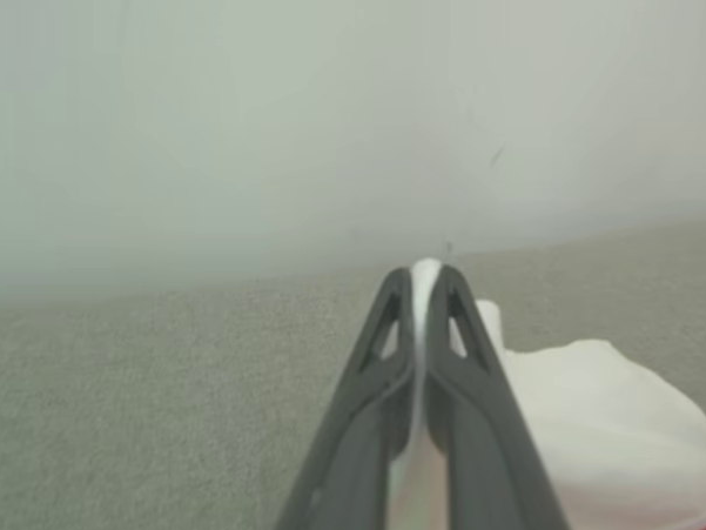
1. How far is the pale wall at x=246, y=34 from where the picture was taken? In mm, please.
Approximately 394 mm.
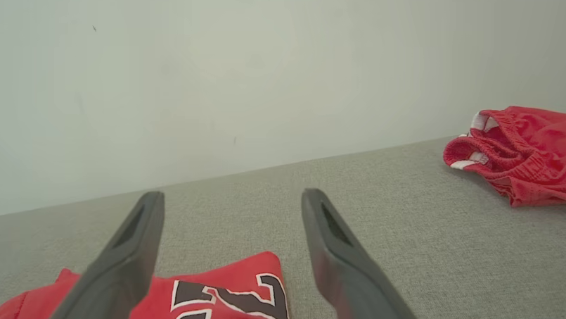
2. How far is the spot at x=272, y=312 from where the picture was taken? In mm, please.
Approximately 197 mm.
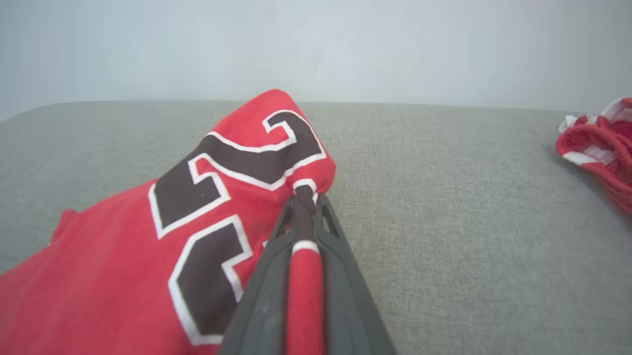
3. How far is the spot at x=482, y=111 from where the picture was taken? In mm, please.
Approximately 292 mm.
